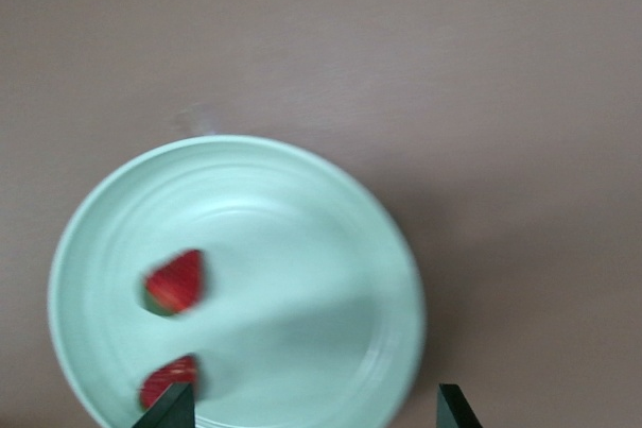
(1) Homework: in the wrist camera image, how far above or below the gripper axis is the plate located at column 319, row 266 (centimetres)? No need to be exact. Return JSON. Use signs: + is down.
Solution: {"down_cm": -4}
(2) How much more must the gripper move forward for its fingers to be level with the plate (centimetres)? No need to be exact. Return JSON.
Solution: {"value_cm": 7}
